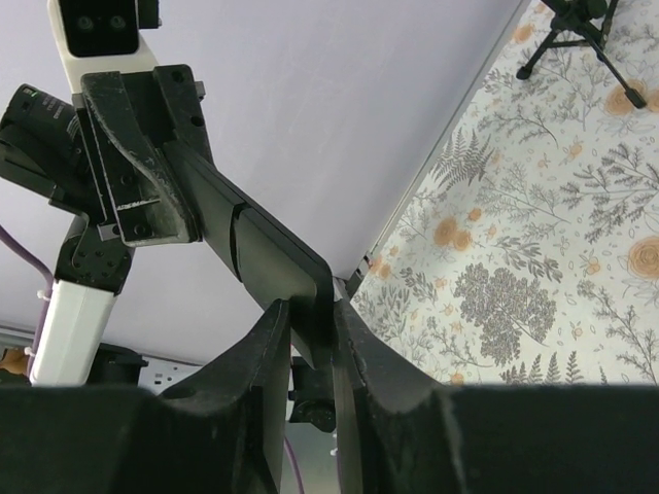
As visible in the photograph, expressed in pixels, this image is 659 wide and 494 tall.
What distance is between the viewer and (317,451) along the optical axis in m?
0.751

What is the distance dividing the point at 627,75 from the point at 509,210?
0.603ft

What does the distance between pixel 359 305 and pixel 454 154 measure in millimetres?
298

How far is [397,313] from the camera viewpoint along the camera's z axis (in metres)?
0.690

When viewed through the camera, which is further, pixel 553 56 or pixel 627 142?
pixel 553 56

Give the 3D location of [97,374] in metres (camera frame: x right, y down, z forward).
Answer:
(-0.277, 0.152, 0.517)

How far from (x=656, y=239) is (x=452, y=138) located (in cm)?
35.8

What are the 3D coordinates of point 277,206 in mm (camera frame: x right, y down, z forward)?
(-95, -74, 807)

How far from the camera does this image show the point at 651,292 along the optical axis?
1.294 ft

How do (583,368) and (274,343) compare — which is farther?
(583,368)

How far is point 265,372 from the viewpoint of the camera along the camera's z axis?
0.084 metres

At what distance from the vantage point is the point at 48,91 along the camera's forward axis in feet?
2.046

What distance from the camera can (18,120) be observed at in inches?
11.55

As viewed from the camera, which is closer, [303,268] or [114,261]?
[303,268]

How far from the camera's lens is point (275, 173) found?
77.5 centimetres

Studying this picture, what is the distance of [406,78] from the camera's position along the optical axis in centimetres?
75.7

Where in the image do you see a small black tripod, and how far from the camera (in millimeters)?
(585, 31), 486 millimeters

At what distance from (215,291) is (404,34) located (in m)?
0.564
